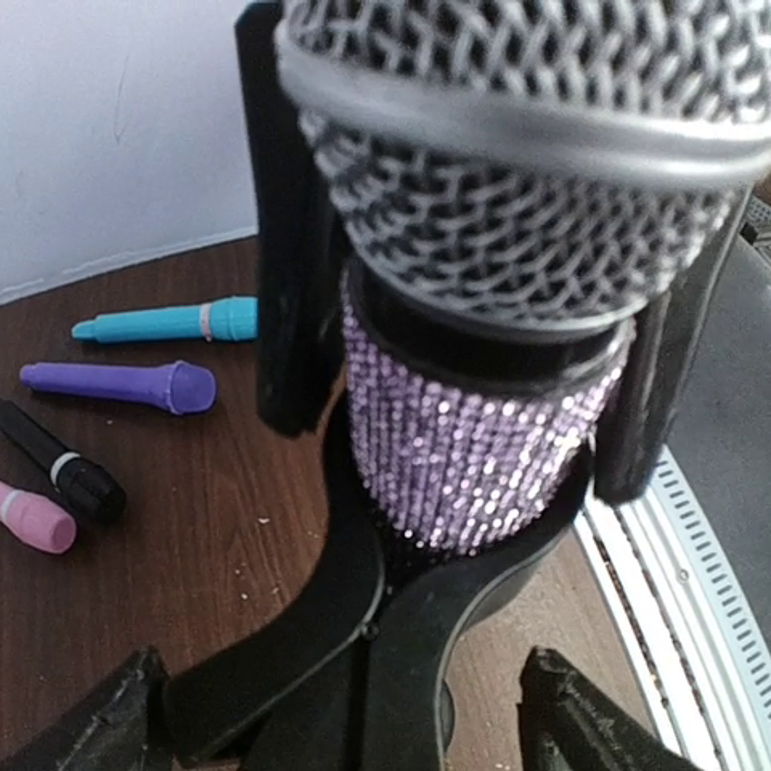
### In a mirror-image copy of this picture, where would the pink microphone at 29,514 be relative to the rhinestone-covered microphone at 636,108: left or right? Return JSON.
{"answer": "right"}

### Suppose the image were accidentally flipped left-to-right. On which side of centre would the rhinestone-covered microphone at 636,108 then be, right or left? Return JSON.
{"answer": "left"}

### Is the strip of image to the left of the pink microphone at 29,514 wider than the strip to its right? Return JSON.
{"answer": "no"}

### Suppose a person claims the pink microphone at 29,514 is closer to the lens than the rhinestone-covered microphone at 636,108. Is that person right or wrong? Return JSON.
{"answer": "wrong"}

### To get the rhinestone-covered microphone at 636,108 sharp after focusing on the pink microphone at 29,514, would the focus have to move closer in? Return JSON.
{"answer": "yes"}

